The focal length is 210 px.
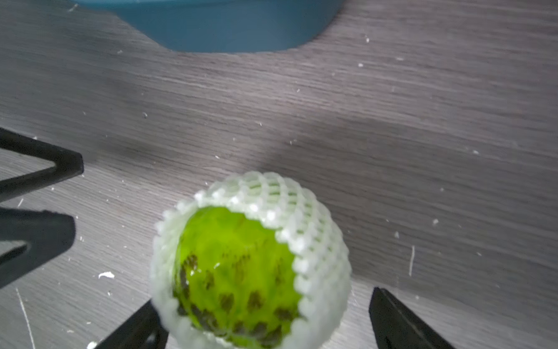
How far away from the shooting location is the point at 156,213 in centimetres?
15.9

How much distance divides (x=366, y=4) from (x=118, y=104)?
0.19 meters

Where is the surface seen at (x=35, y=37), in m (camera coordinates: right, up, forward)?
(-0.223, 0.117, 0.190)

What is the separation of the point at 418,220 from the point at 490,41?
96 millimetres

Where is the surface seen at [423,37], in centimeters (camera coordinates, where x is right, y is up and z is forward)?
(8.1, 7.2, 12.1)

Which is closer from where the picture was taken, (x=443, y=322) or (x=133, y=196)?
(x=443, y=322)

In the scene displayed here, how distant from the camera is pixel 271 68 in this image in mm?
140

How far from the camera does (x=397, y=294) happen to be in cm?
12.2

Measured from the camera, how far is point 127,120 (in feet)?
0.54

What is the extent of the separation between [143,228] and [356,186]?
159mm

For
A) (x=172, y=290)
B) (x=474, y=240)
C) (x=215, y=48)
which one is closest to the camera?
(x=172, y=290)

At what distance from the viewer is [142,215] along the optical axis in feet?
0.53

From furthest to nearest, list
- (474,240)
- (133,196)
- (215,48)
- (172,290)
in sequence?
(133,196) > (215,48) > (474,240) > (172,290)

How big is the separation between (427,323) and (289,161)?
11.7 cm

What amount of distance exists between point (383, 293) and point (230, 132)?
12.2 centimetres

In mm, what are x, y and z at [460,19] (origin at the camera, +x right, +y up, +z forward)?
(99, 79, 118)

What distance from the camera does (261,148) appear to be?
0.14 meters

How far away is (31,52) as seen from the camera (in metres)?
0.19

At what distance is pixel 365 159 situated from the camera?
5.00 inches

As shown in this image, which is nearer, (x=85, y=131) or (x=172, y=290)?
(x=172, y=290)

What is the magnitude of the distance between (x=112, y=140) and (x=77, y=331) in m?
0.16

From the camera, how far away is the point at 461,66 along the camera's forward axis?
117 mm

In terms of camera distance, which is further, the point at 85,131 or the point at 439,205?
the point at 85,131
